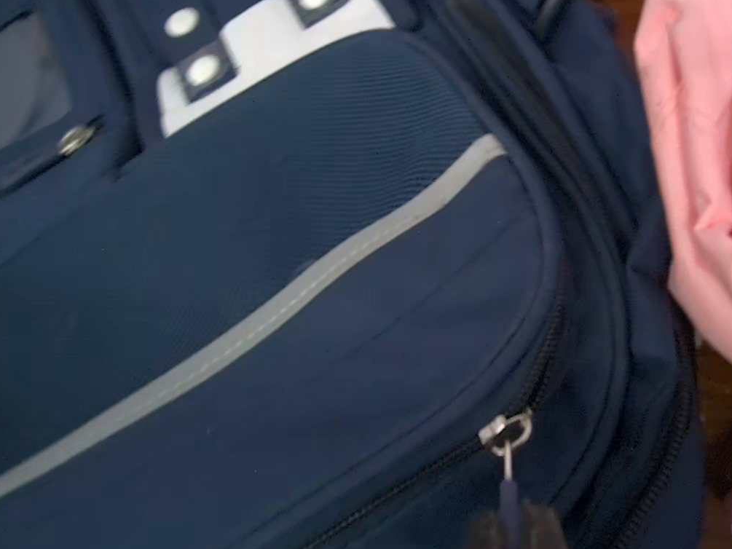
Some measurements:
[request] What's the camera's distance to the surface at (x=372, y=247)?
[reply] It's roughly 152mm from the lens.
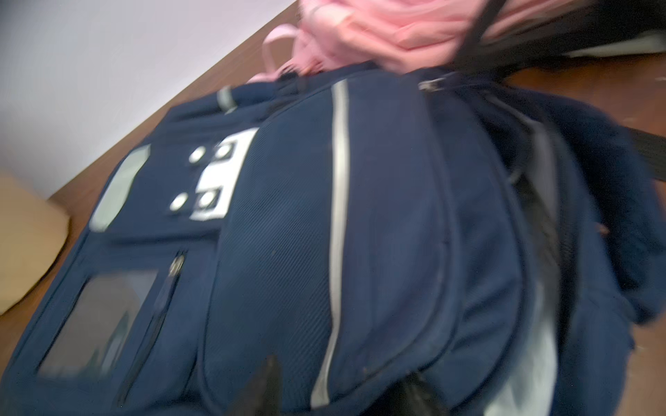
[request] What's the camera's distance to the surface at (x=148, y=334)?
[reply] It's roughly 159mm from the lens.
